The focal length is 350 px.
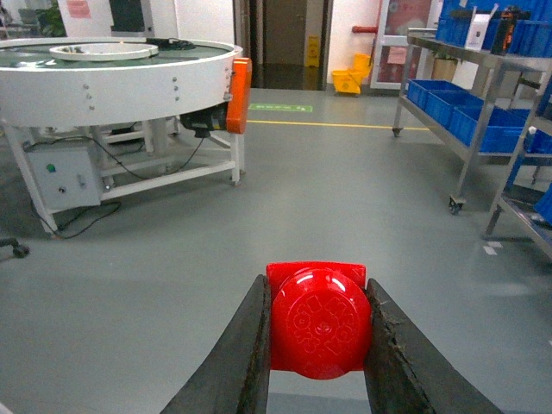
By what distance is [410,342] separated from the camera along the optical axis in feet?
0.234

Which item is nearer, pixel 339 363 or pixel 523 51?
pixel 339 363

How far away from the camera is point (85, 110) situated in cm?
154.0

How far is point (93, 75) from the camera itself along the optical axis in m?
1.488

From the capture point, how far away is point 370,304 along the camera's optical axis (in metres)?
0.087

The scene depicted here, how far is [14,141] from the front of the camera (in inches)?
61.47

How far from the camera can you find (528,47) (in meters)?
1.954

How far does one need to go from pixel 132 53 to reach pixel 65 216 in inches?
40.82

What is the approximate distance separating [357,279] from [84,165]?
1.921 metres

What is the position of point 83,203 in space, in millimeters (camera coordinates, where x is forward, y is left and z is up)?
(1824, 1038, 63)

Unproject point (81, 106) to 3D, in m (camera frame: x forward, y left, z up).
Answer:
(1.523, 0.875, 0.483)

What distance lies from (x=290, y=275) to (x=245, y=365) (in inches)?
1.16

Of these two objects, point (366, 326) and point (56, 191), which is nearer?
point (366, 326)

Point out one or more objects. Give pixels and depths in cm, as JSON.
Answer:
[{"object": "red block", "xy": [320, 323], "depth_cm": 8.3}, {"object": "steel shelf", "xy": [448, 130], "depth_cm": 236.4}]

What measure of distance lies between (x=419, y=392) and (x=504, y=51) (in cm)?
237.0

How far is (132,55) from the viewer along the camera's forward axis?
203.0 centimetres

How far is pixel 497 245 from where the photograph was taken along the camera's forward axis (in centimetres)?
190.3

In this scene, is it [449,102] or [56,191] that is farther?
[449,102]
